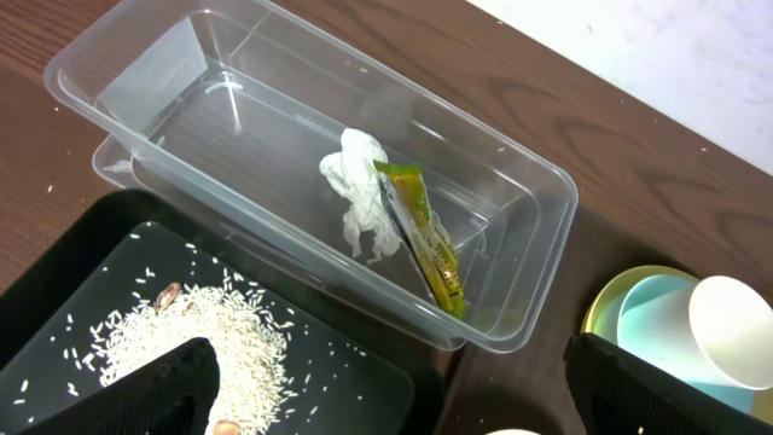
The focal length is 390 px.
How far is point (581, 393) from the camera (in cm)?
8.2
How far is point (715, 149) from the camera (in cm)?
46.2
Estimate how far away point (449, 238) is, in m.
0.34
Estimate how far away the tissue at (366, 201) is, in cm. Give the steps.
Actual size ≈ 10.2 cm
Endpoints: (343, 135), (386, 255)
Size in pixels = √((386 − 343)² + (255 − 135)²) = 127 px
Distance = focal length × actual size / size in pixels = 390 × 10.2 / 127 = 31.3 cm
